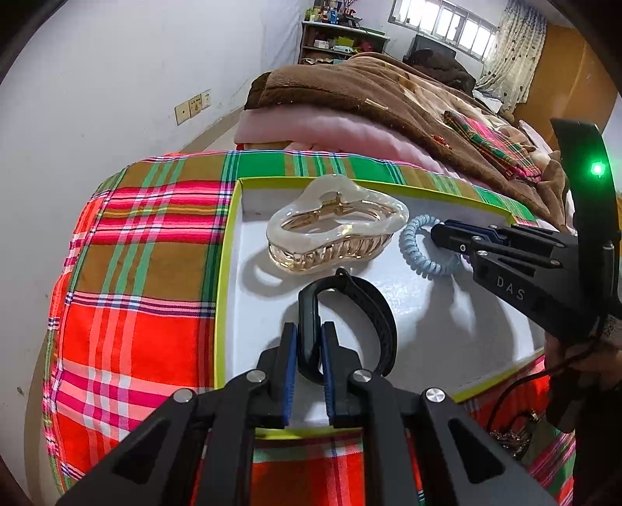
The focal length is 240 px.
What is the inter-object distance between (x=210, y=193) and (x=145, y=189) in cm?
7.0

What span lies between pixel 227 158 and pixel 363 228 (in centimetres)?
15.5

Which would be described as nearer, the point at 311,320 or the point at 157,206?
the point at 311,320

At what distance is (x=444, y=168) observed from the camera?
13.80 inches

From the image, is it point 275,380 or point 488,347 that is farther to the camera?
point 488,347

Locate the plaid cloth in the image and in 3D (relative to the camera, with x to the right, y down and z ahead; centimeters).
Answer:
(148,273), at (-10.8, 0.3, 13.7)

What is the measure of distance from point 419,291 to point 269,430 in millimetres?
133

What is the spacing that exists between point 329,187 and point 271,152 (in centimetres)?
10.7

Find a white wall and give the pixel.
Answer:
(97, 78)

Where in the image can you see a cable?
[502, 398]

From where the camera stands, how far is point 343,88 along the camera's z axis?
32.1 centimetres

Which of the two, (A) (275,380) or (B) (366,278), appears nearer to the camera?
(A) (275,380)

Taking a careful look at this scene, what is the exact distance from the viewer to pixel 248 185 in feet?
0.511

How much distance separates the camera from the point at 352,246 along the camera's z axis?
14.6cm

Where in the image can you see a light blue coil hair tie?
(416, 249)

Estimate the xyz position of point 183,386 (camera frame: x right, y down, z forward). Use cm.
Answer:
(-6.8, 6.5, 10.8)

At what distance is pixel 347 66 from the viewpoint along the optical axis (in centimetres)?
44.5

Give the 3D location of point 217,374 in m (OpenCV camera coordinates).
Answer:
(-0.038, 0.045, 0.088)

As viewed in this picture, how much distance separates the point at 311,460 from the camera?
97 millimetres

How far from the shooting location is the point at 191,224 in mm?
163

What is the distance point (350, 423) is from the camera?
6.4 centimetres

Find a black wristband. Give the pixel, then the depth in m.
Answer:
(373, 311), 0.132 m
